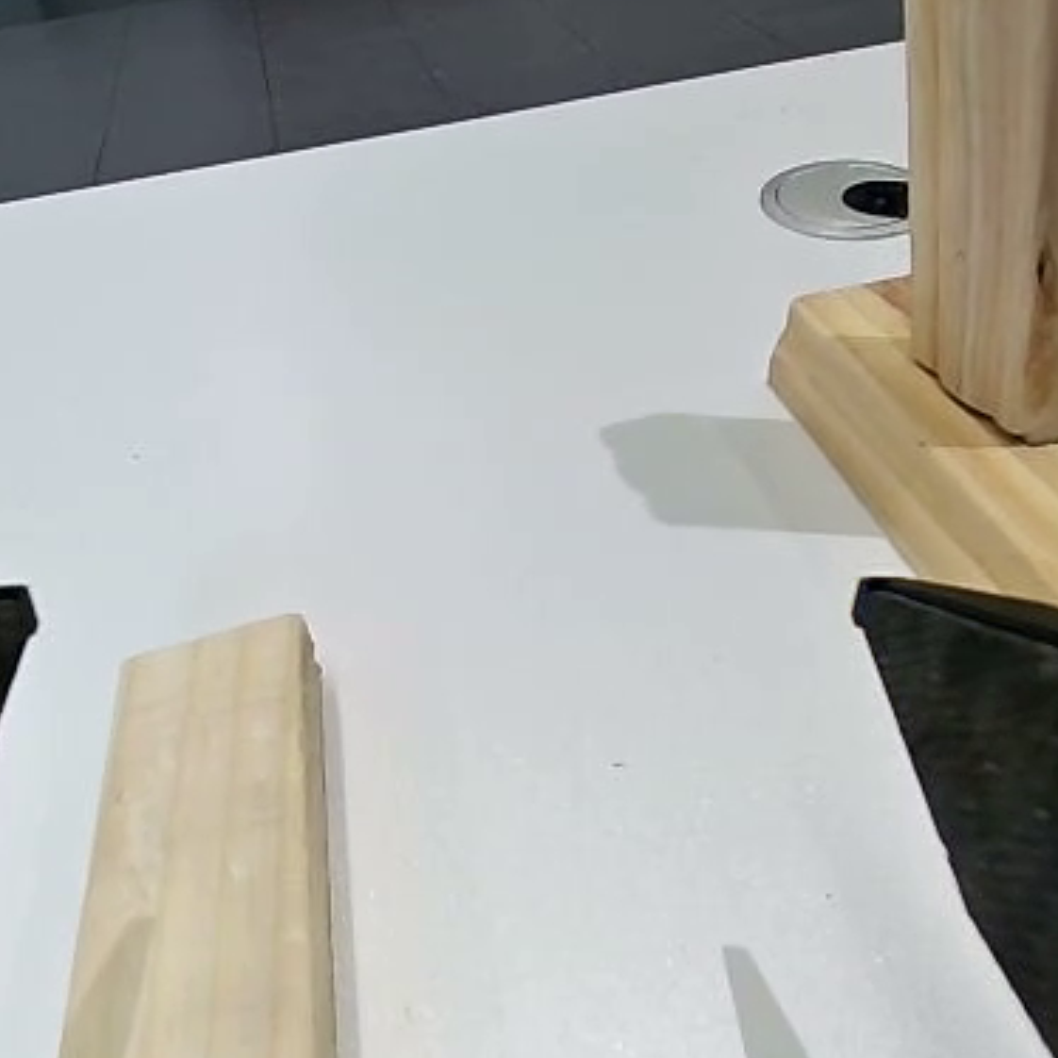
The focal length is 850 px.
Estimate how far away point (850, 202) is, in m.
0.327
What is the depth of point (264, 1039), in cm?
12.2
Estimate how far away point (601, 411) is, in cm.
25.5
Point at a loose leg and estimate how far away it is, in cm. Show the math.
Position in the image: (196, 951)
Opposite edges: (80, 923), (349, 923)
Span in the image = 349 - 80 = 269 px
True span ~ 4.4 cm
Depth = focal length * true span / span in the image = 850 * 4.4 / 269 = 13.9 cm
